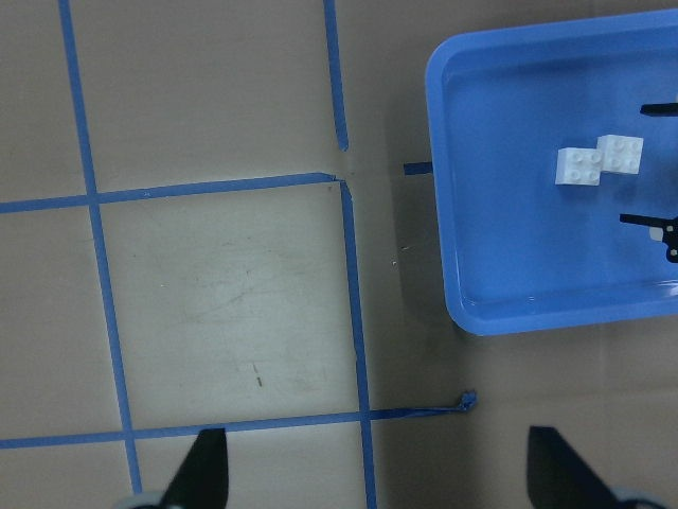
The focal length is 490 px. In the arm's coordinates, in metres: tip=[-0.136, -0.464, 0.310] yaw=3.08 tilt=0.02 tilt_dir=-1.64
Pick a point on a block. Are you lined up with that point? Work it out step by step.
Block: at (580, 164)
Where the gripper would land: (357, 286)
Error right in the picture ≈ 0.202 m
Error up in the picture ≈ 0.111 m
Picture right, in the arm's axes = (cos(yaw), sin(yaw)) = (cos(3.08), sin(3.08)) = (-0.998, 0.062)
Picture up, in the arm's axes = (-sin(yaw), cos(yaw)) = (-0.062, -0.998)
Move = error right × picture right + error up × picture up = 0.202 × (-0.998, 0.062) + 0.111 × (-0.062, -0.998) = (-0.208, -0.098) m
Target = tip + move = (-0.136, -0.464) + (-0.208, -0.098) = (-0.344, -0.562) m
Length of the move = √((-0.208)² + (-0.098)²) = 0.230 m
Lined up (within 0.02 m)? 0.230 ≥ 0.02, so no
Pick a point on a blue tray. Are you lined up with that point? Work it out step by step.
Blue tray: at (540, 255)
Where the gripper would land: (357, 286)
Error right in the picture ≈ 0.177 m
Error up in the picture ≈ 0.028 m
Picture right, in the arm's axes = (cos(yaw), sin(yaw)) = (cos(3.08), sin(3.08)) = (-0.998, 0.062)
Picture up, in the arm's axes = (-sin(yaw), cos(yaw)) = (-0.062, -0.998)
Move = error right × picture right + error up × picture up = 0.177 × (-0.998, 0.062) + 0.028 × (-0.062, -0.998) = (-0.178, -0.017) m
Target = tip + move = (-0.136, -0.464) + (-0.178, -0.017) = (-0.314, -0.481) m
Length of the move = √((-0.178)² + (-0.017)²) = 0.179 m
Lined up (within 0.02 m)? 0.179 ≥ 0.02, so no
